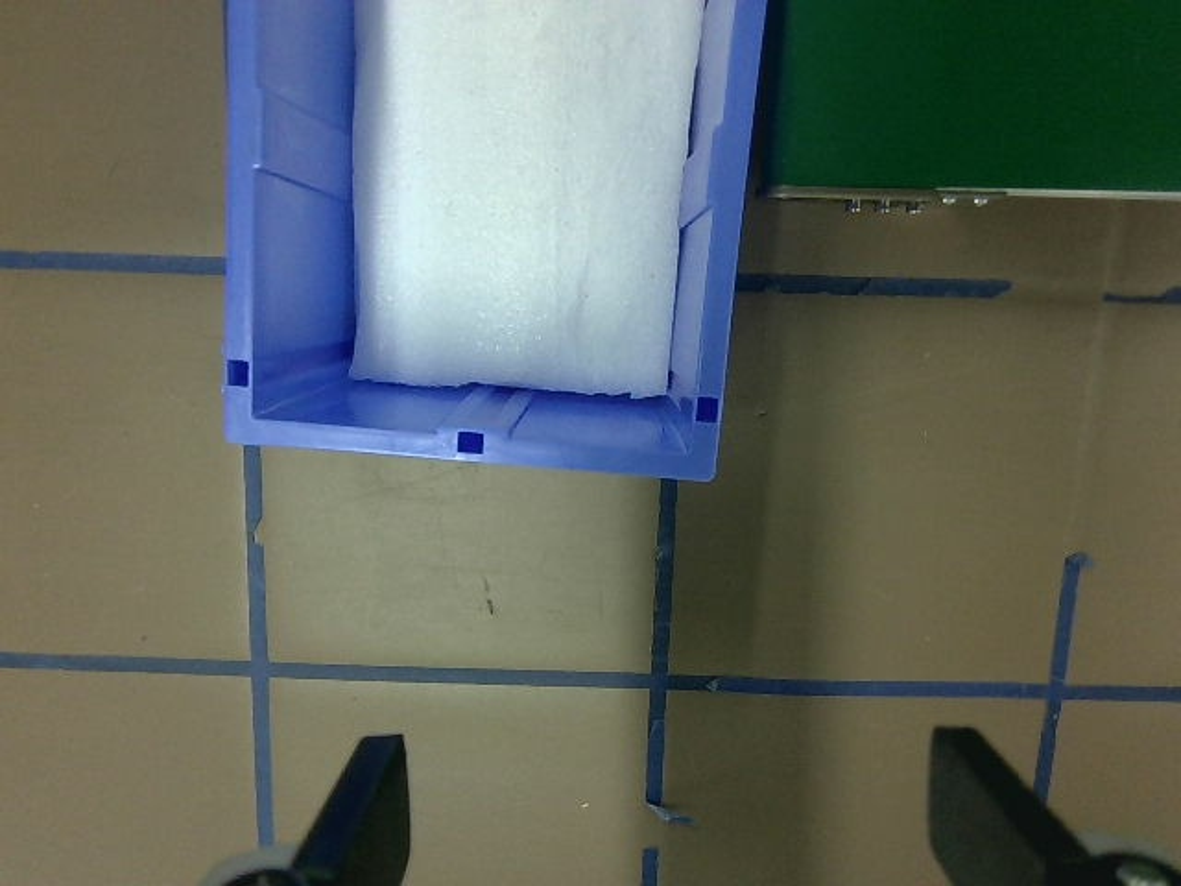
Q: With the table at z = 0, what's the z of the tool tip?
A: Roughly 34 cm
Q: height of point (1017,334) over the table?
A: Roughly 0 cm
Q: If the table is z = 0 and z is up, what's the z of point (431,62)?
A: Roughly 4 cm
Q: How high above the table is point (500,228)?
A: Roughly 4 cm
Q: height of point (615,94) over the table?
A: Roughly 3 cm
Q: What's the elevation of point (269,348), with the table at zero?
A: Roughly 12 cm
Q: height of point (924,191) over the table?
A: Roughly 7 cm
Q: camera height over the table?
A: Roughly 49 cm
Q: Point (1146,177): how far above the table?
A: Roughly 8 cm
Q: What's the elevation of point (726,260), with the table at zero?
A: Roughly 14 cm
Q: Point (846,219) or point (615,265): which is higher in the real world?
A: Point (615,265)
